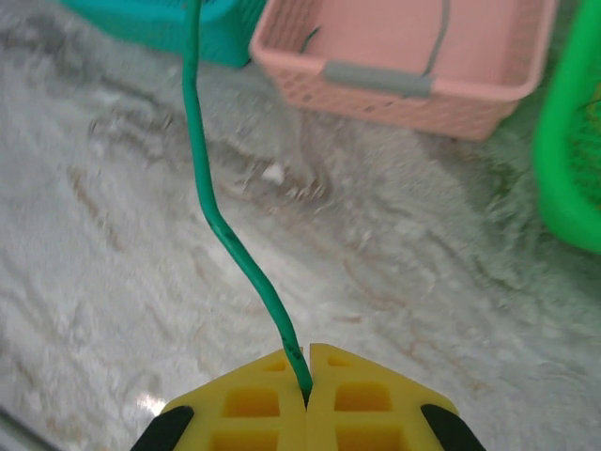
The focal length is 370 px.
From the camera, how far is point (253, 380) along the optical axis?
0.241 ft

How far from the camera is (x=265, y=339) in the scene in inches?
11.88

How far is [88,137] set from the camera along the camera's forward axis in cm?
39.7

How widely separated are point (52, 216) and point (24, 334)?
0.384ft

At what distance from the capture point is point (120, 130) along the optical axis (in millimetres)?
392

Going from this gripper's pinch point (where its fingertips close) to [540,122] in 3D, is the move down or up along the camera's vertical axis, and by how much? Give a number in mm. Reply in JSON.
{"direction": "up", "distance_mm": 98}

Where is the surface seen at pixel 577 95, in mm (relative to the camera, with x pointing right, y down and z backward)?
(168, -79, -221)

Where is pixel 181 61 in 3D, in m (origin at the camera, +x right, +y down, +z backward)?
(-0.134, -0.183, -0.406)

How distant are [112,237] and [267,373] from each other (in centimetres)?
33.2

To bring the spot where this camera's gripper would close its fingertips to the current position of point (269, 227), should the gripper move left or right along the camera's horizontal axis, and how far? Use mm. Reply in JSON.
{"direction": "left", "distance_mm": 30}

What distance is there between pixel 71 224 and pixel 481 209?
38.7cm

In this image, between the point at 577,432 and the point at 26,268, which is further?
the point at 26,268

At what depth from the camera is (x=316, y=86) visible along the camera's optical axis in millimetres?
306

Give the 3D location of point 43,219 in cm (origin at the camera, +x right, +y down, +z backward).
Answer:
(-26.7, -0.7, -37.6)

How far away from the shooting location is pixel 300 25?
35.8cm

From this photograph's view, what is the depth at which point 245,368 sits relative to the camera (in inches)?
3.11

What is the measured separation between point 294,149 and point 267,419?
1.005ft

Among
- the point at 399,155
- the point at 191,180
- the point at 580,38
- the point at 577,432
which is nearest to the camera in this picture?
the point at 580,38

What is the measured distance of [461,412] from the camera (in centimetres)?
26.3

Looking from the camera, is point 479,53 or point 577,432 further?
point 479,53

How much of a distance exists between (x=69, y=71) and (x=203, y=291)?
32.6 centimetres

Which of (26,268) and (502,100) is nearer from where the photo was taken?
(502,100)

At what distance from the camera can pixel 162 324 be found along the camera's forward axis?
0.321m

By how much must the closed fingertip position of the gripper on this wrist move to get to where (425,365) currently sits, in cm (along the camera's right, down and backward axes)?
(9.3, 7.0, -18.2)

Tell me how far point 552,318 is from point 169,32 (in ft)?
1.312

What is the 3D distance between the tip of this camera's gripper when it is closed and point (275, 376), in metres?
0.020

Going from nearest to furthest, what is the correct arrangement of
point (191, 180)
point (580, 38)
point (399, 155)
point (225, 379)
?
point (225, 379) < point (580, 38) < point (399, 155) < point (191, 180)
